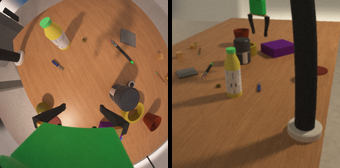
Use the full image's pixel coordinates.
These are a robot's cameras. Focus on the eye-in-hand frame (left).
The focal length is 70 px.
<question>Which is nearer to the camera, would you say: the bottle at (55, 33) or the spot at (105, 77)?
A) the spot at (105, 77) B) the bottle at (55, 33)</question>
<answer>B</answer>
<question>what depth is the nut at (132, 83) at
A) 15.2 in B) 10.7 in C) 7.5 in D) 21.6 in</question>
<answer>B</answer>
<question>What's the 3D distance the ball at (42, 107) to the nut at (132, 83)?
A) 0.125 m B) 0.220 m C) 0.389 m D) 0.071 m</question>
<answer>C</answer>
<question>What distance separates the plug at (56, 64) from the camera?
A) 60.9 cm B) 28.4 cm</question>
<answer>B</answer>
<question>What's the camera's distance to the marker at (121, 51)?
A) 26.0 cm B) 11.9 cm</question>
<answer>A</answer>
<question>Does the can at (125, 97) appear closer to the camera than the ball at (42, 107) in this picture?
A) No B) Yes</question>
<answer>B</answer>
